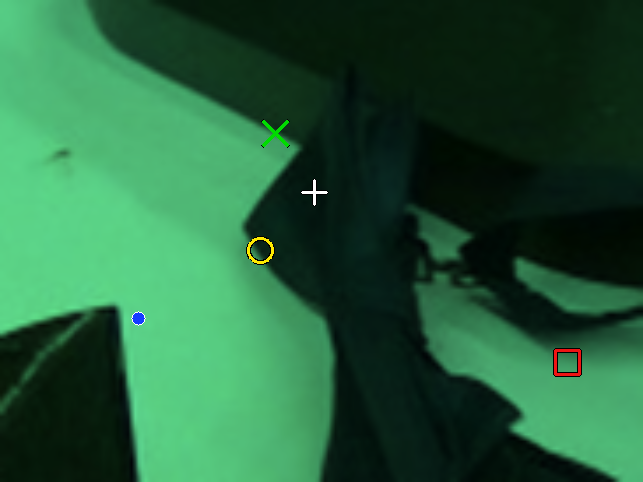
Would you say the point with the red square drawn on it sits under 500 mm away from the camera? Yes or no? Yes.
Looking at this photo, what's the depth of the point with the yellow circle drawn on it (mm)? 253 mm.
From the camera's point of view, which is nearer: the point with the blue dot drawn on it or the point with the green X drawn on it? The point with the blue dot drawn on it.
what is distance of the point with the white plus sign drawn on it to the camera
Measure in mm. 242 mm.
